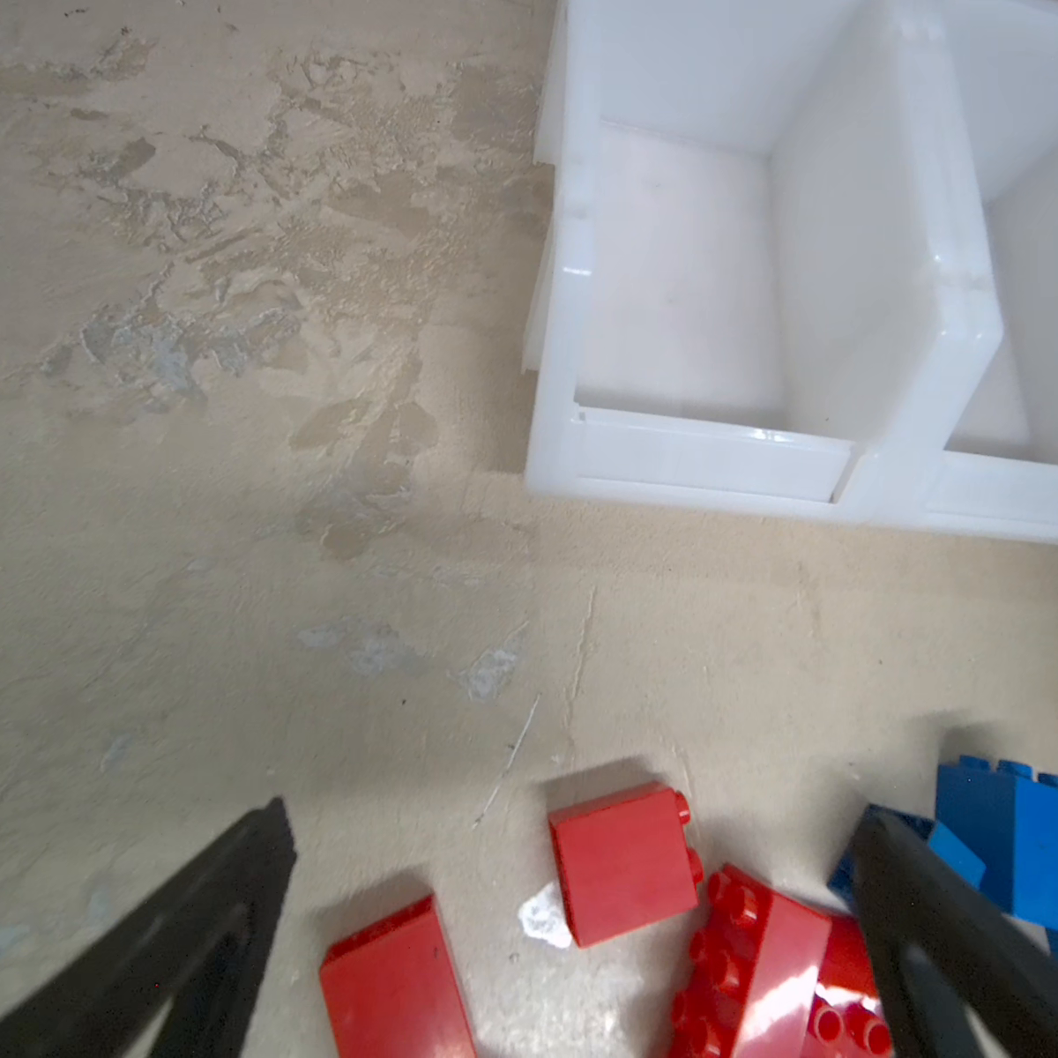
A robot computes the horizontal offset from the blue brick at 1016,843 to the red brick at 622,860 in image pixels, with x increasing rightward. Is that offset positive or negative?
negative
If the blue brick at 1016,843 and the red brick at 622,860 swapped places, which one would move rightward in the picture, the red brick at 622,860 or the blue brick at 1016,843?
the red brick
